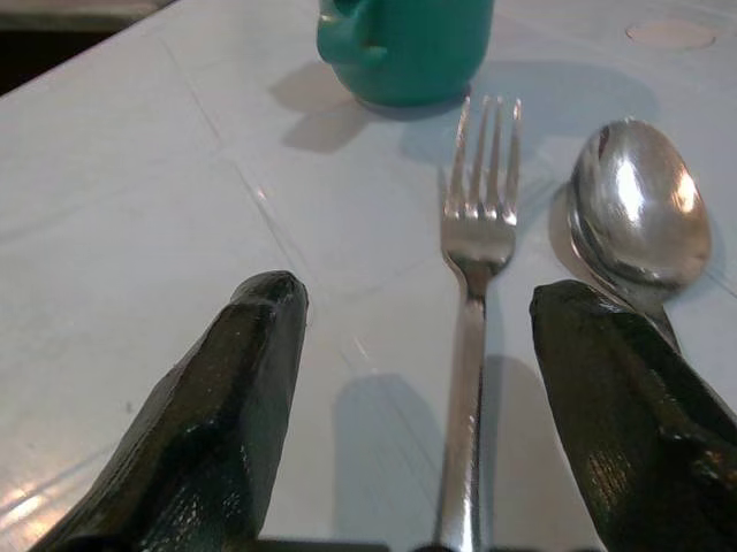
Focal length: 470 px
The Euclidean distance from the spoon at [640, 220] to the spot at pixel [551, 159] measures 6 centimetres.
Weighing the spoon at [640, 220] against the spot at pixel [295, 262] for camera distance, the nearer is the spoon at [640, 220].
As the crow flies, the fork at [476, 298] to the spot at pixel [295, 262] is 6 centimetres.
A straight line from the spot at pixel [663, 328] to the spot at pixel [509, 212] would be 6 centimetres long.
The range from the camera to the fork at [476, 298] is 14 centimetres.
The depth of the spot at pixel [663, 328] is 12 centimetres.
